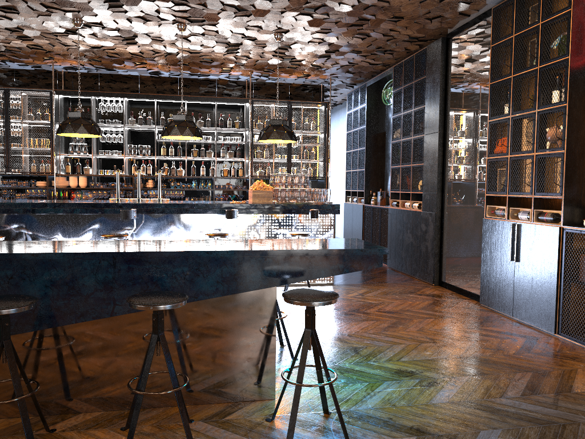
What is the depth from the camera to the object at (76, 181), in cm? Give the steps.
Edges: (69, 181), (87, 181)
Physical span across the line of sight: about 33.9 cm
Apparent span = 87 - 69 = 18 px
Focal length: about 510 px
Depth = focal length * physical span / apparent span = 510 * 33.9 / 18 = 960.5 cm
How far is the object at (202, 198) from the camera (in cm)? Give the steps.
Edges: (193, 199), (212, 199)
Physical span across the line of sight: about 36.5 cm
Apparent span = 212 - 193 = 19 px
Depth = focal length * physical span / apparent span = 510 * 36.5 / 19 = 979.7 cm
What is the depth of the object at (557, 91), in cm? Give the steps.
Edges: (557, 75), (557, 102)
Physical span across the line of sight: about 26.8 cm
Apparent span = 102 - 75 = 27 px
Depth = focal length * physical span / apparent span = 510 * 26.8 / 27 = 506.2 cm
